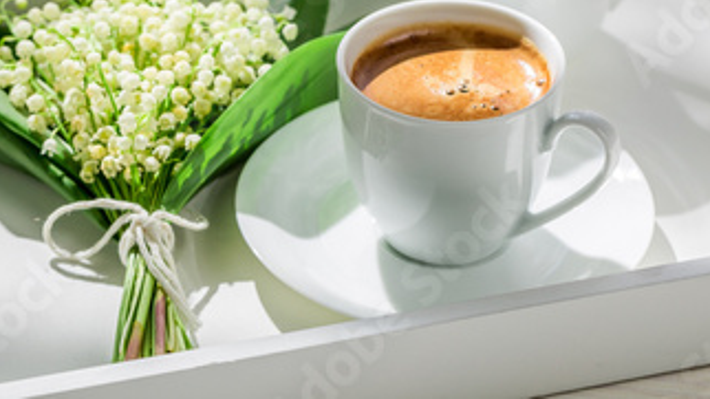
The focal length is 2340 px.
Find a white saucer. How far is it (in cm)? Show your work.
Pixel: (382, 281)
Edges: (237, 214), (651, 236)
Size in pixels = sqrt((651 - 237)^2 + (236 - 214)^2) = 415 px
True size ≈ 14.3 cm
Depth = focal length * true size / size in pixels = 2340 * 14.3 / 415 = 80.6 cm
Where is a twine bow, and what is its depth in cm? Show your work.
Pixel: (137, 236)
Edges: (62, 206), (199, 320)
Size in pixels = sqrt((199 - 62)^2 + (320 - 206)^2) = 178 px
True size ≈ 6.1 cm
Depth = focal length * true size / size in pixels = 2340 * 6.1 / 178 = 80.2 cm
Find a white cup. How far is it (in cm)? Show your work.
Pixel: (457, 157)
Edges: (342, 40), (541, 223)
Size in pixels = sqrt((541 - 342)^2 + (223 - 40)^2) = 270 px
True size ≈ 9.0 cm
Depth = focal length * true size / size in pixels = 2340 * 9.0 / 270 = 78.0 cm
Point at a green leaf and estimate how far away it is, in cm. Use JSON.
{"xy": [3, 124], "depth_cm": 84.1}
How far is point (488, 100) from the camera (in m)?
0.79
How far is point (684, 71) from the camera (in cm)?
91.3
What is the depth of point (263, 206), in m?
0.82
